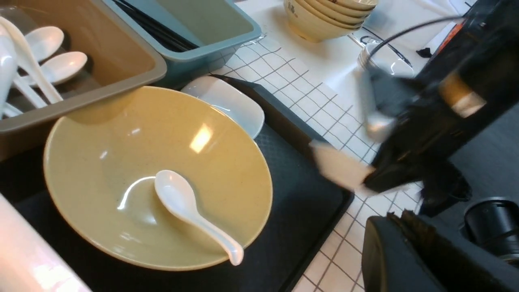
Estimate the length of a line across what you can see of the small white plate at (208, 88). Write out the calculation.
Actual size: about 12.5 cm
Edges: (193, 80), (262, 125)
Apparent size = sqrt((262 - 193)^2 + (125 - 80)^2) = 82 px
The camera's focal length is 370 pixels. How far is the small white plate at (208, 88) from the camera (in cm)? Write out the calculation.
Depth = focal length * actual size / apparent size = 370 * 12.5 / 82 = 56.4 cm
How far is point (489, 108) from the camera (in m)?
0.310
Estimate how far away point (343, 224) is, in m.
0.533
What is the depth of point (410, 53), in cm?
116.1
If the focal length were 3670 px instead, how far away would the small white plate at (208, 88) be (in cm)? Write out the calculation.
Depth = focal length * actual size / apparent size = 3670 * 12.5 / 82 = 559.5 cm
